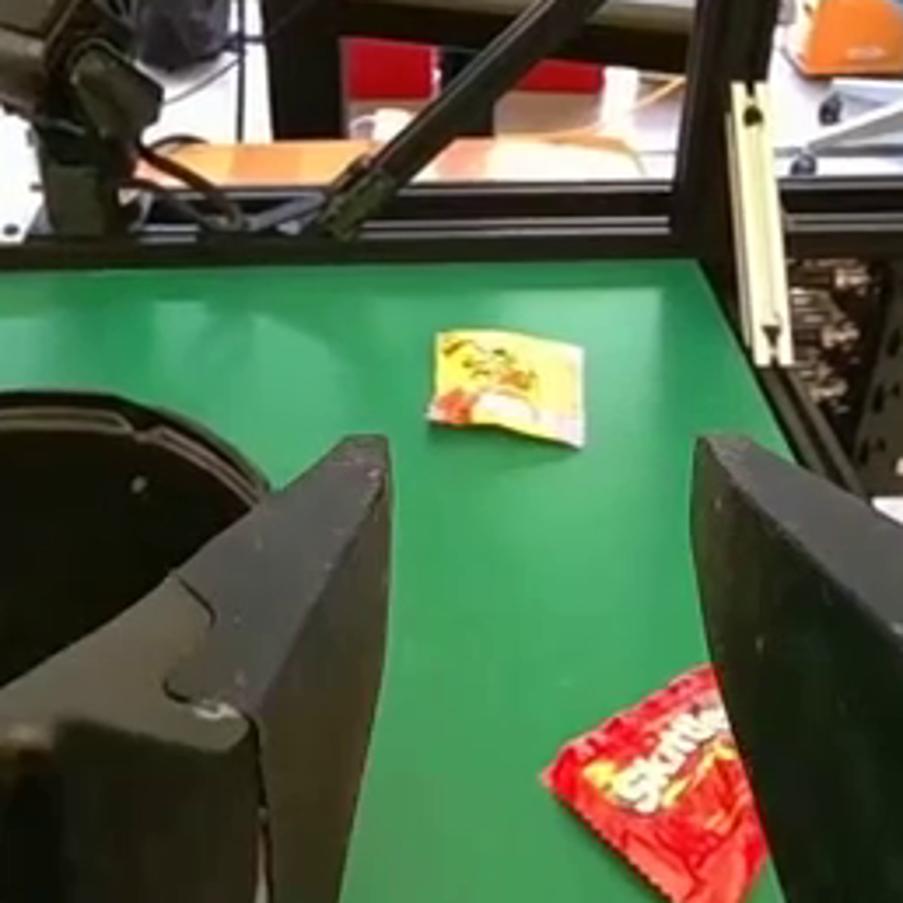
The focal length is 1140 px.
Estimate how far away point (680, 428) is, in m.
0.527
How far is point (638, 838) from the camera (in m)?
0.345
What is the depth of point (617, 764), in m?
0.367
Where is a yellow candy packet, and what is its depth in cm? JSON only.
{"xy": [509, 376], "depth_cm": 54.8}
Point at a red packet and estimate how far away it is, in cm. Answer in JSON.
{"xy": [649, 778], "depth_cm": 36.1}
